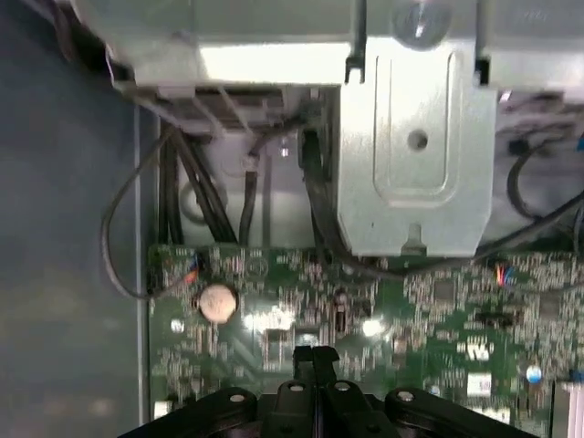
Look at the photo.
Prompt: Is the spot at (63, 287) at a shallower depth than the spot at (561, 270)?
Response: yes

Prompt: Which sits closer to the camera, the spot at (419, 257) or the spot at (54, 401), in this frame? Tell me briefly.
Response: The spot at (54, 401) is closest.

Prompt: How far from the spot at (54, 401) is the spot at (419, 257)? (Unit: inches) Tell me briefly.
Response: 6.8 inches or so.

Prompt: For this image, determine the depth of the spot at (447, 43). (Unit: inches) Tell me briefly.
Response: Maybe 4.3 inches.

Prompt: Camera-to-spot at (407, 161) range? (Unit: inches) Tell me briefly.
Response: 4.4 inches from the camera.

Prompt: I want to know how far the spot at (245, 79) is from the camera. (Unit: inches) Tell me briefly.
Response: I'd estimate 4.5 inches.

